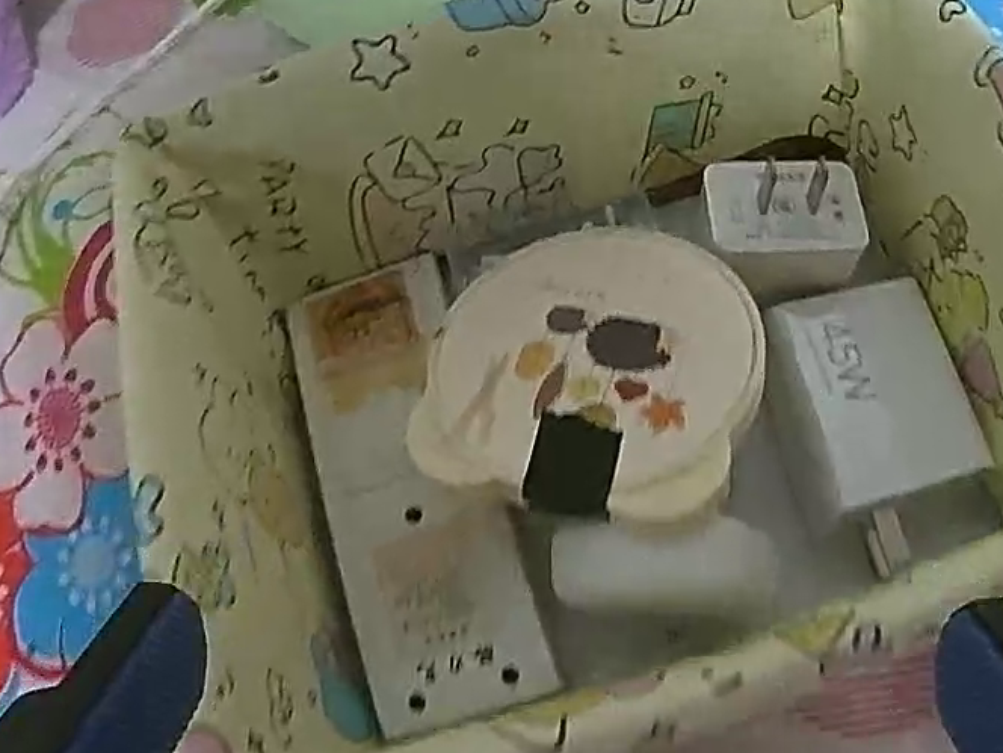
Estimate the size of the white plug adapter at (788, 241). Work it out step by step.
Real span ≈ 3.3 cm
Opposite edges: (781, 163), (793, 294)
Apparent span = √((793 − 781)² + (294 − 163)²) = 132 px
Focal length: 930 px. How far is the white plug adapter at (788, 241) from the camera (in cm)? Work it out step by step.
Depth = focal length × real span / apparent span = 930 × 3.3 / 132 = 23.2 cm
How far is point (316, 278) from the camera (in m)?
0.247
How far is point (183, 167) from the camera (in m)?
0.200
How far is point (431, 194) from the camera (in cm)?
23.1
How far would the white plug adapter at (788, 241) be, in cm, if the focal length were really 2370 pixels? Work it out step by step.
Depth = focal length × real span / apparent span = 2370 × 3.3 / 132 = 59.2 cm
